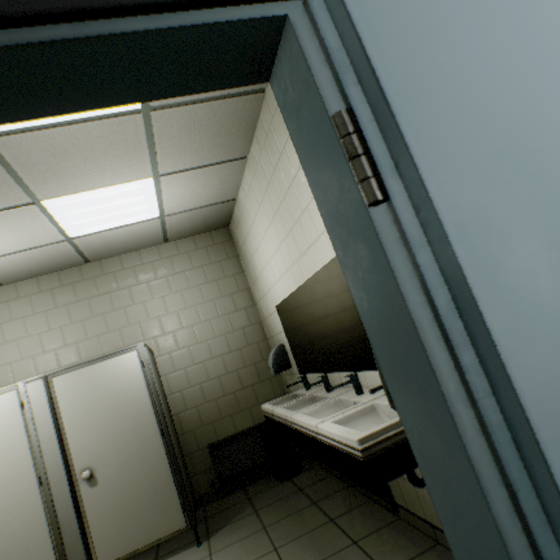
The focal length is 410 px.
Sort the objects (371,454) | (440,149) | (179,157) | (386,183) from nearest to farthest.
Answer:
1. (440,149)
2. (386,183)
3. (371,454)
4. (179,157)

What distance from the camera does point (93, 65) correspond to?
76 cm

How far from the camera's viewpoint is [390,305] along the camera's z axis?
0.76 metres

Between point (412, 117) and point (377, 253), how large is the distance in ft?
0.78

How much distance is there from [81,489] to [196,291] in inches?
102

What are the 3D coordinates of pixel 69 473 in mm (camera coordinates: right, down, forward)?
(-1902, 1748, 3842)

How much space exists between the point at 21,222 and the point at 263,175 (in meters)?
2.23

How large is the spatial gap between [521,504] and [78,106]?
107 centimetres

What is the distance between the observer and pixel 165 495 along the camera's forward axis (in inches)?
156

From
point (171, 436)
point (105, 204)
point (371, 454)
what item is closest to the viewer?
point (371, 454)

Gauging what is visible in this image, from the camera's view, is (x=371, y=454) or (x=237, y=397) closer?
(x=371, y=454)

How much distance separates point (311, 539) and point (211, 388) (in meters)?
2.51

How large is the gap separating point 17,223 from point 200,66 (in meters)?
3.66

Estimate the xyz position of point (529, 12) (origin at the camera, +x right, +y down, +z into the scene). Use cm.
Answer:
(47, -51, 76)

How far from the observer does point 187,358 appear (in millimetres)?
5428

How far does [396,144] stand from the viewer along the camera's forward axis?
70 centimetres

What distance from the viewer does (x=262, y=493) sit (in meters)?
4.74

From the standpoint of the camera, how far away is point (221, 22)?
76cm

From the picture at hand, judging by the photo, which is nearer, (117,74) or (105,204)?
(117,74)

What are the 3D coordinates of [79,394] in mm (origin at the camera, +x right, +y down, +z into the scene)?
(-1898, 1084, 4008)

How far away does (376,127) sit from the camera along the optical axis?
0.74 m

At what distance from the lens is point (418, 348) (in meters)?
0.72

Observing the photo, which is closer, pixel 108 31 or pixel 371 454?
pixel 108 31
